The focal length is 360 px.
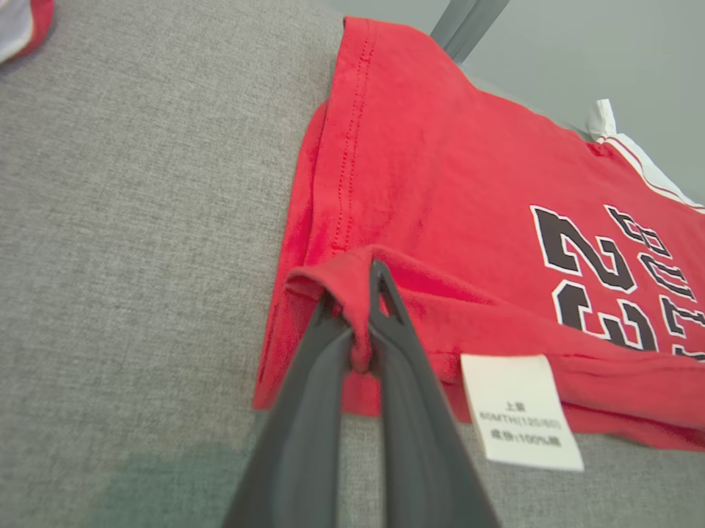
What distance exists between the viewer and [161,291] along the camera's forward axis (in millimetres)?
116

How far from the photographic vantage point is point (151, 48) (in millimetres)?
158

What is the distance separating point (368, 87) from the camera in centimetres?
18.5

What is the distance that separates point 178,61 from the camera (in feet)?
0.527

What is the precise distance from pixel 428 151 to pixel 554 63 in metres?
0.546

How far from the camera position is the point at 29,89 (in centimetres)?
12.6

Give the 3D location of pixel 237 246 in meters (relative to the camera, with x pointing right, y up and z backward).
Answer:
(-0.043, 0.007, -0.132)

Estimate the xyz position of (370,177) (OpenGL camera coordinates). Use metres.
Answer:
(0.008, 0.041, -0.167)

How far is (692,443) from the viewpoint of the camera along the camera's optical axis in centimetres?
18.2

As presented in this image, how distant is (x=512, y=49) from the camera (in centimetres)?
55.2

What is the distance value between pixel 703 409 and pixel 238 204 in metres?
0.217

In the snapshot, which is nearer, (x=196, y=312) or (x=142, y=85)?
(x=196, y=312)

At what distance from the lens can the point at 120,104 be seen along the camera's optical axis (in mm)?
139

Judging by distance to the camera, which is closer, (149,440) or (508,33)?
(149,440)

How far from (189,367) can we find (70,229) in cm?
5.9

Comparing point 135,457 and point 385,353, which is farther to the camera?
point 135,457

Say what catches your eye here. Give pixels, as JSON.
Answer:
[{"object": "white care label", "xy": [520, 411]}]
